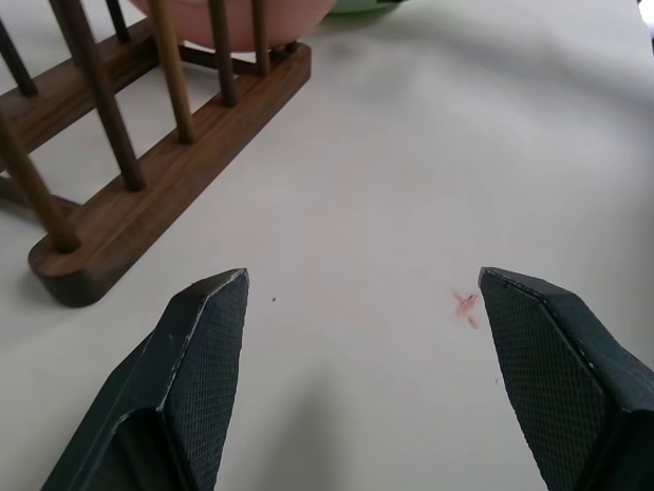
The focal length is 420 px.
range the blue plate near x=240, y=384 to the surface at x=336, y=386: not visible
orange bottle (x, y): no orange bottle visible
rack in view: 1
